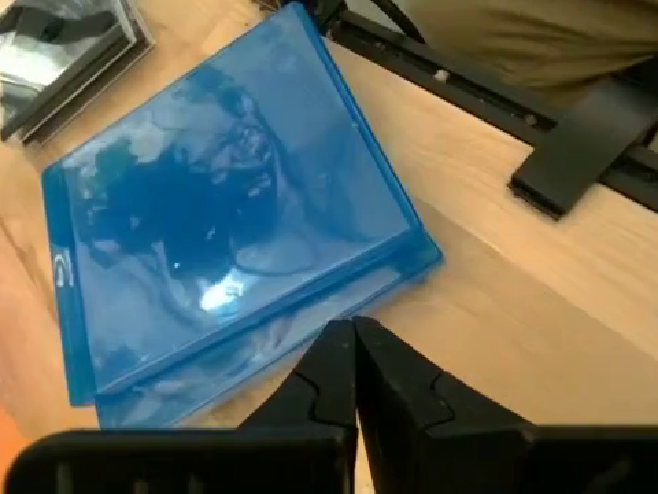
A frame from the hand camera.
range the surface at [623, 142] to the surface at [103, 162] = 233 millimetres
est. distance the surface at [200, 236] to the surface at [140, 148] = 63 millimetres
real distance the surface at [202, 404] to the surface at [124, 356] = 41 millimetres
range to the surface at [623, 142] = 172 millimetres
